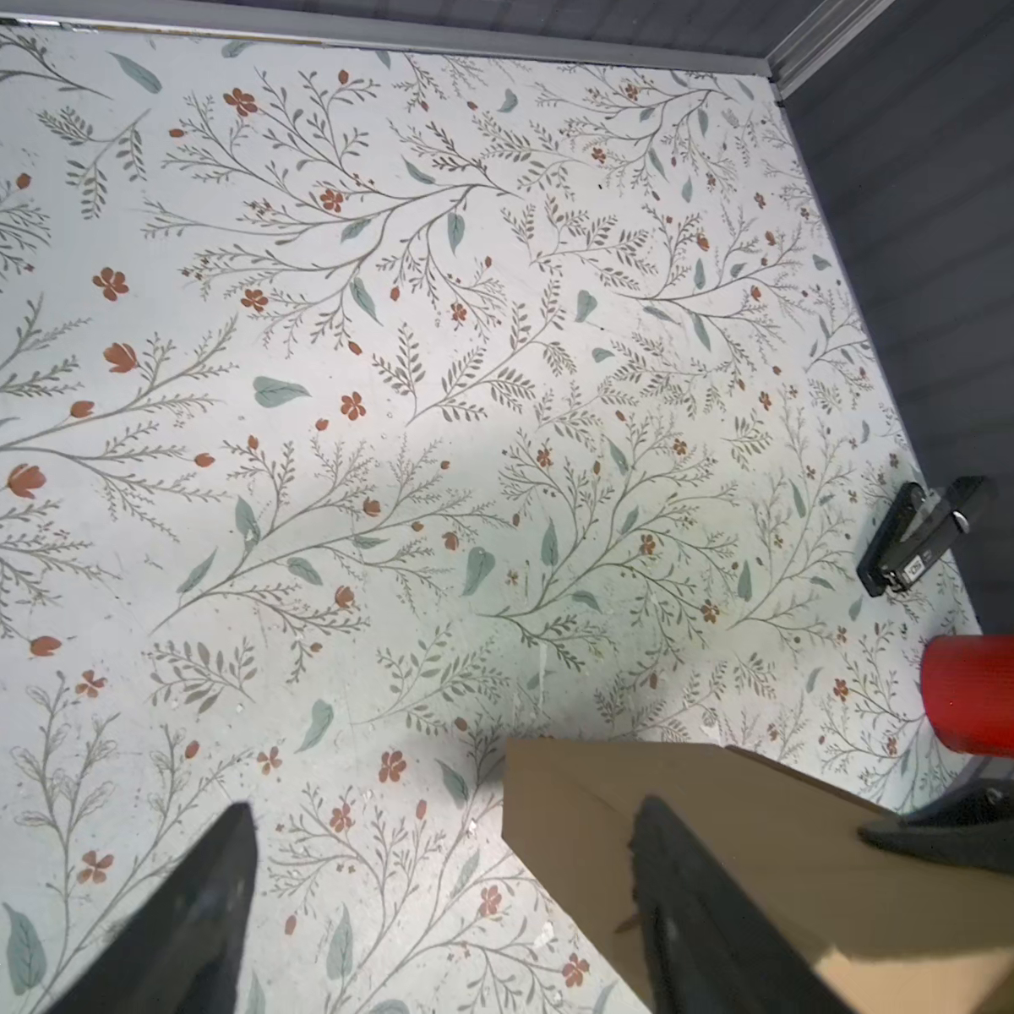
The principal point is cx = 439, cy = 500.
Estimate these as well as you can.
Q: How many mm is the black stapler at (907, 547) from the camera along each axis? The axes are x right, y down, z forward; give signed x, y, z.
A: (430, 35, 524)
